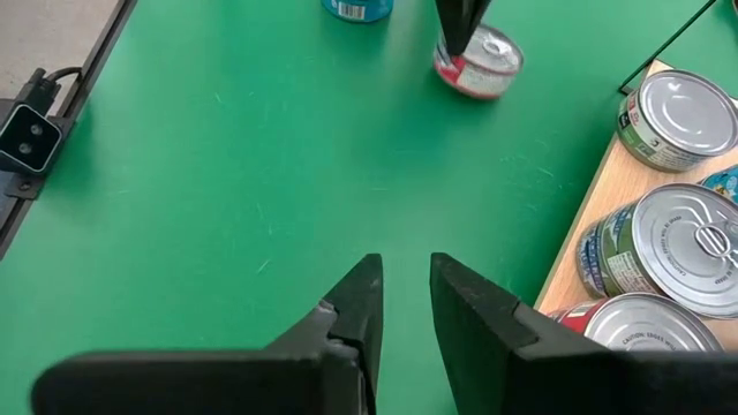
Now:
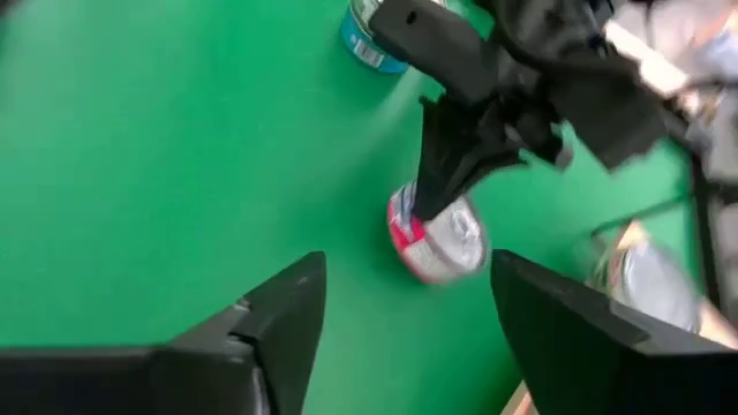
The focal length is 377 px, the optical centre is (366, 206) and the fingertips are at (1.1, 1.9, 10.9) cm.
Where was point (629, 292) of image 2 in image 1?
[650, 120]
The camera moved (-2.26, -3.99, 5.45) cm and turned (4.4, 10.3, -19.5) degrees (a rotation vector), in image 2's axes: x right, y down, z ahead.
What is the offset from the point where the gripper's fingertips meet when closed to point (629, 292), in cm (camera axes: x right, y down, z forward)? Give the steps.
In image 1: (650, 120)
Lens distortion: small
Corrected for the turn = (650, 120) rotated by (-4.4, -10.3, 19.5) degrees = (561, 234)
Parallax in x = 561 - 629 = -68 px
Pixels from centre = 561 - 366 = 195 px
Depth = (focal length × move right - pixels from centre × move ahead) / parallax = (377 × (-2.26) - 195 × 5.45) / (-68) = (-852.02 - 1062.75) / (-68) = -1914.77 / (-68) = 28.2 cm
Right of the camera ≈ 19.9 cm
Down from the camera ≈ 6.4 cm
Offset = (right, down, depth) - fingertips = (19.9, 6.4, 28.2) - (1.1, 1.9, 10.9) = (18.8, 4.5, 17.3) cm
Would the fingertips close on that exact spot? no
